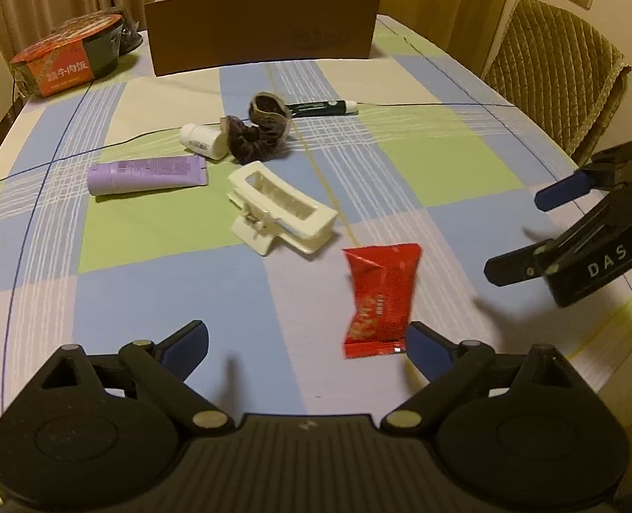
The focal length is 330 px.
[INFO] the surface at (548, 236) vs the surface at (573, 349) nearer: surface at (573, 349)
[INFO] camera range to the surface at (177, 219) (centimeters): 24.8
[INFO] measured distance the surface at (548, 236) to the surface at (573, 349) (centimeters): 12.0
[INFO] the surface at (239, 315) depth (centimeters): 20.7
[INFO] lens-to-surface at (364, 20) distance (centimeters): 40.4
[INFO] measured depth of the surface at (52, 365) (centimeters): 6.8
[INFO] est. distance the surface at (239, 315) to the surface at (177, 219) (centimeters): 10.0
